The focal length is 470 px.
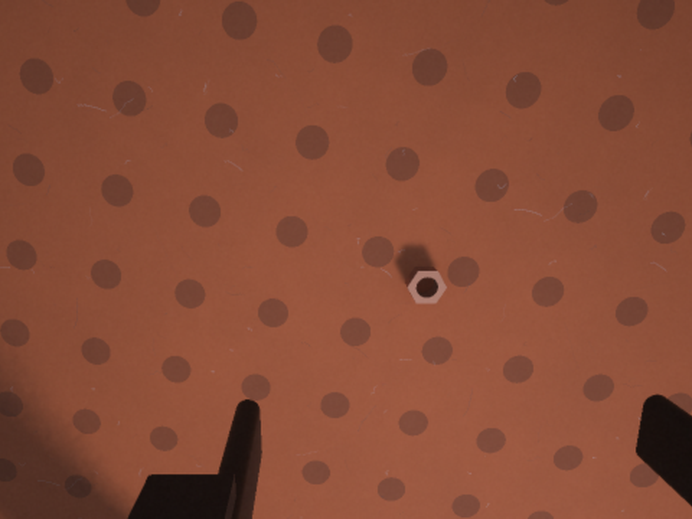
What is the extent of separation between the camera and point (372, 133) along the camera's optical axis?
25.7 centimetres

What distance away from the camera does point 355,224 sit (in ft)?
0.883

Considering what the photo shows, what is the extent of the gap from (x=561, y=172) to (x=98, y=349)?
0.292m

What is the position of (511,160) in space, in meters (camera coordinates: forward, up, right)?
(0.266, 0.054, 0.090)

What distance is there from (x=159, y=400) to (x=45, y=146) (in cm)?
16.7

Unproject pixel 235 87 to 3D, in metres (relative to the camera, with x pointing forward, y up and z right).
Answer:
(0.247, 0.093, -0.060)

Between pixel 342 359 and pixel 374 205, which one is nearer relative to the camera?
pixel 374 205

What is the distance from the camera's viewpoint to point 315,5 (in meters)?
0.240

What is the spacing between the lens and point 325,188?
0.263 metres

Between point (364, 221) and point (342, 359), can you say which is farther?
point (342, 359)

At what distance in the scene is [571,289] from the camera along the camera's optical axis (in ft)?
0.938

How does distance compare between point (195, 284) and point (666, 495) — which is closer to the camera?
point (195, 284)

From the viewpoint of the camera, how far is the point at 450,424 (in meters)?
0.304

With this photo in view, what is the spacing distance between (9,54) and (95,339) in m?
0.168

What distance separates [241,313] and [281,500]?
0.136 meters

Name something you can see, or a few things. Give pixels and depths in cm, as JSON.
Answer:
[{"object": "nut", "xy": [430, 294], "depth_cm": 27.5}]

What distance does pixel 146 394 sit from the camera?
0.288 meters

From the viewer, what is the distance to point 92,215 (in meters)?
0.259
